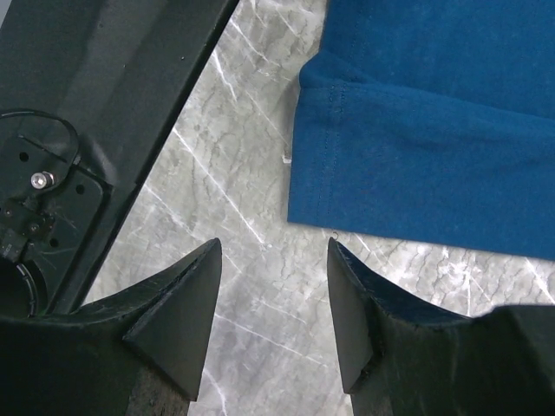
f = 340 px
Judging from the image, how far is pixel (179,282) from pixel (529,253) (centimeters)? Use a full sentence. A string stretched from pixel (179,282) to pixel (529,253) would measure 22.2cm.
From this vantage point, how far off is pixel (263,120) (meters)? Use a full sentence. Looking through the camera, pixel (263,120) is about 0.213m away.
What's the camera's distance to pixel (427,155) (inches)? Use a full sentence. Pixel (427,155) appears at a camera distance of 8.2in.
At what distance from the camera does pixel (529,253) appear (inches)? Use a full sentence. Looking through the camera, pixel (529,253) is about 8.5in away.
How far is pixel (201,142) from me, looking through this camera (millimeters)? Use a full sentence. The z-distance from the camera to pixel (201,142) is 216mm.
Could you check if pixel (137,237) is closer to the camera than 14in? yep
